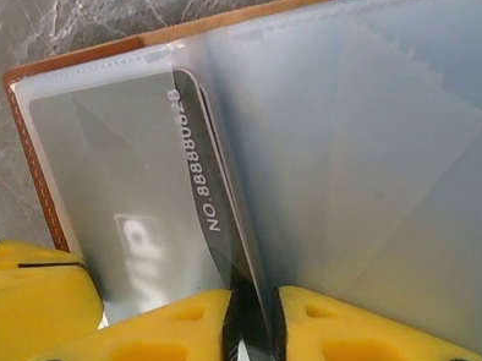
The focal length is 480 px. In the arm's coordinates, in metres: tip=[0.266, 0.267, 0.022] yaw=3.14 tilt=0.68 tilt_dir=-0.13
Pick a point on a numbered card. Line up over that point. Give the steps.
Numbered card: at (207, 181)
Where the gripper would land: (256, 308)
Offset right in the picture ≈ -0.009 m
Offset up in the picture ≈ 0.026 m
Picture right, in the arm's axes = (cos(yaw), sin(yaw)) = (cos(3.14), sin(3.14)) = (-1.000, 0.002)
Picture up, in the arm's axes = (-sin(yaw), cos(yaw)) = (-0.002, -1.000)
Move = offset right × picture right + offset up × picture up = -0.009 × (-1.000, 0.002) + 0.026 × (-0.002, -1.000) = (0.009, -0.026) m
Target = tip + move = (0.266, 0.267) + (0.009, -0.026) = (0.275, 0.241) m
Distance to move = √(0.009² + (-0.026)²) = 0.028 m
Lined up already (within 0.02 m)? 0.028 ≥ 0.02, so no
